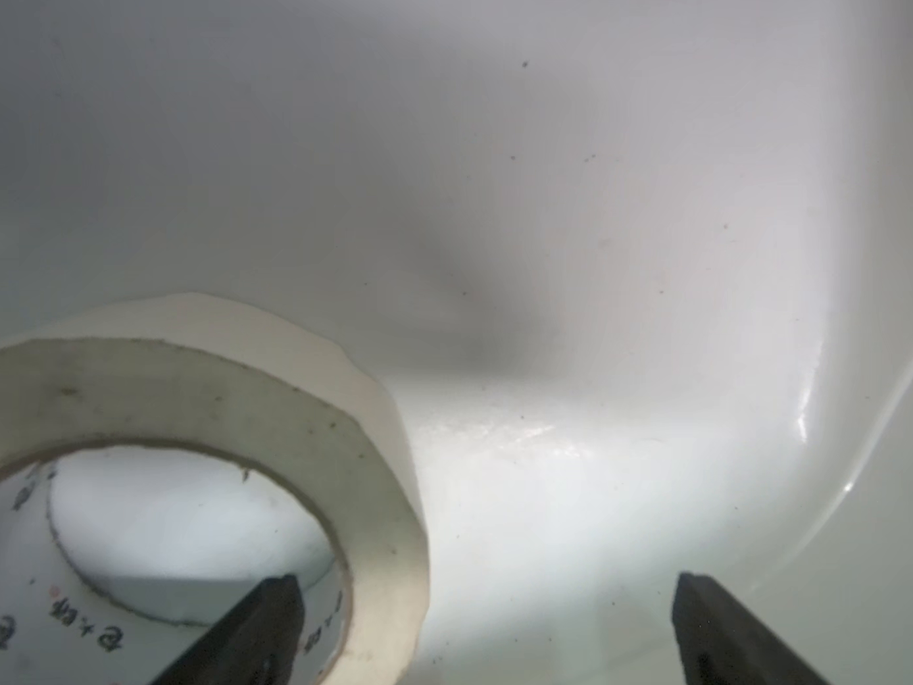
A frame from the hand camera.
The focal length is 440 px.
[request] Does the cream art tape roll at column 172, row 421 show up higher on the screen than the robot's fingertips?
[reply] yes
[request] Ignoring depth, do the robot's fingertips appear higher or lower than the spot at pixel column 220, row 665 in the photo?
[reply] higher
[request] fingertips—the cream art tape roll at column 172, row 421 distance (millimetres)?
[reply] 71
